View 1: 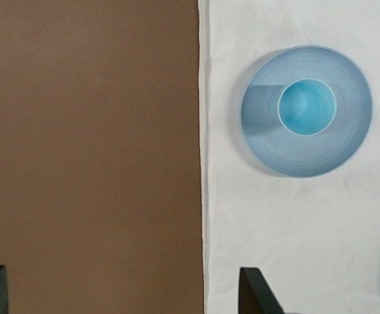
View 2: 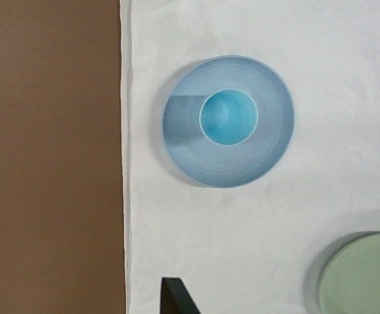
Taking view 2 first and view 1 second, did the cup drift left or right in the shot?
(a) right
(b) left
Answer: a
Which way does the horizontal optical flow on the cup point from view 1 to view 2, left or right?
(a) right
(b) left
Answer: b
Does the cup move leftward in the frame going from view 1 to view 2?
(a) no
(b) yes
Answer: b
